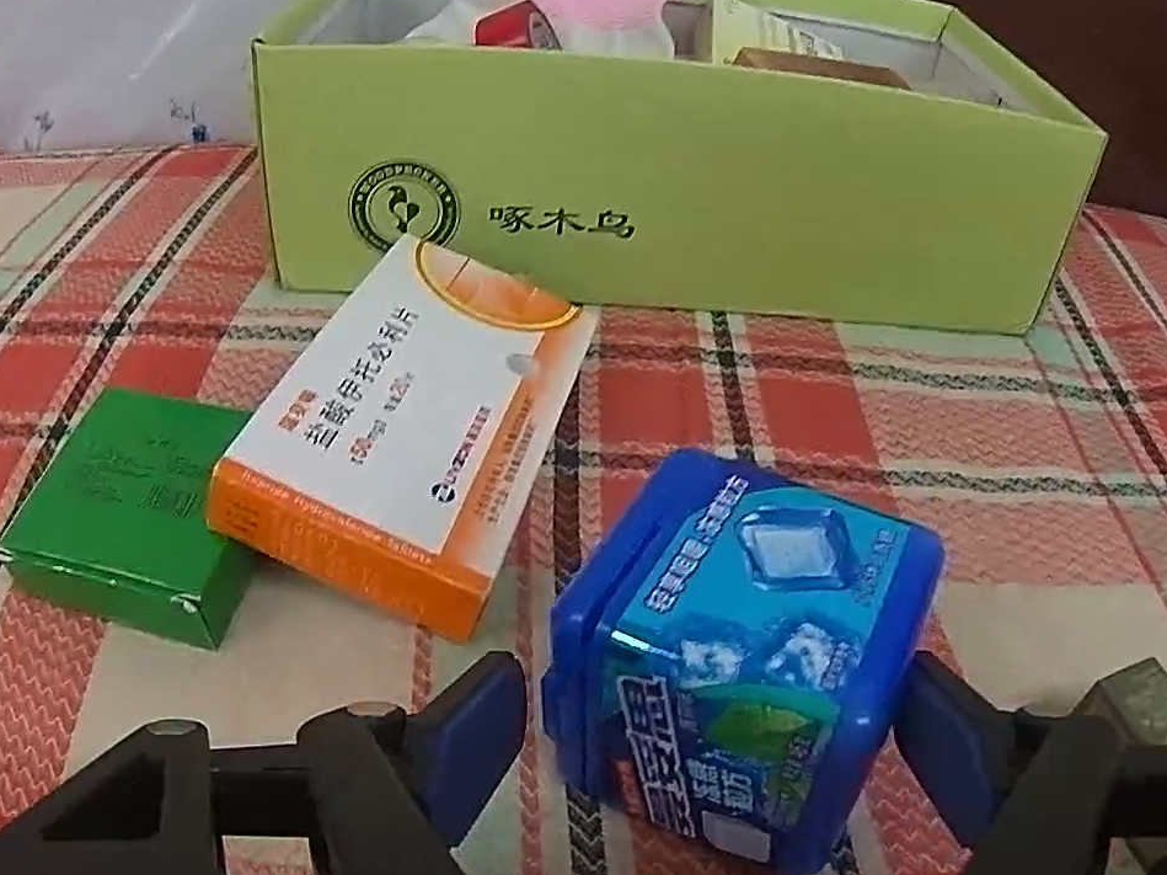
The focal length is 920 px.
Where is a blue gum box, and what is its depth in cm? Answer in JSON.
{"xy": [739, 660], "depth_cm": 13.1}
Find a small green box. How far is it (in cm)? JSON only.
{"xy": [119, 524], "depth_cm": 17.7}
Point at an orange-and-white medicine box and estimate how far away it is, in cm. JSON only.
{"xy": [401, 437], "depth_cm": 20.1}
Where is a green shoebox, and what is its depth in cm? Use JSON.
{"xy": [673, 203], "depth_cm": 28.1}
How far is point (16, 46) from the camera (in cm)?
33.1
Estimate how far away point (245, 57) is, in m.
0.370
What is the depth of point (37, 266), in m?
0.274
